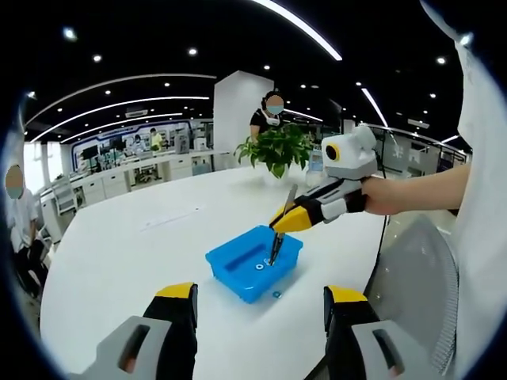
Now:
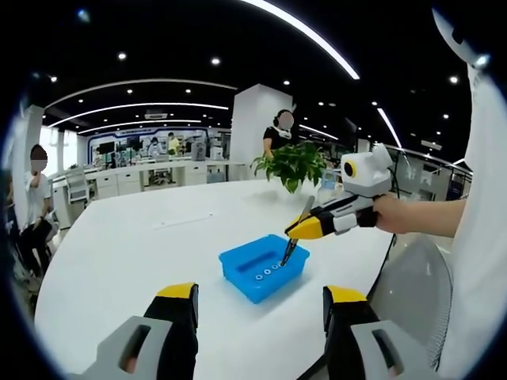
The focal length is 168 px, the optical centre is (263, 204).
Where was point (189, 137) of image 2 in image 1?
[172, 131]
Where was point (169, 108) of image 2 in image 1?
[149, 104]
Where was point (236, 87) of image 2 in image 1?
[215, 76]
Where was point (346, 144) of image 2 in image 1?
[331, 125]
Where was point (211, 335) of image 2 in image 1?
[208, 342]
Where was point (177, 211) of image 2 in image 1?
[162, 209]
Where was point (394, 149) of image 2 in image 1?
[380, 128]
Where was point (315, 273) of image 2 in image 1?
[311, 264]
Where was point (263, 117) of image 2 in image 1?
[244, 104]
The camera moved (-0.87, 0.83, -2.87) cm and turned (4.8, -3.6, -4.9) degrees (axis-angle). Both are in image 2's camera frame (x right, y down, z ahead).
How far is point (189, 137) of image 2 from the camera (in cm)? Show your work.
Same point in image 1: (172, 131)
Lens distortion: too large to triangulate
Estimated depth ≈ 503.8 cm
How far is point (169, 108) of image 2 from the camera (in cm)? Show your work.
Same point in image 1: (149, 104)
Lens distortion: too large to triangulate
Estimated depth ≈ 409.6 cm
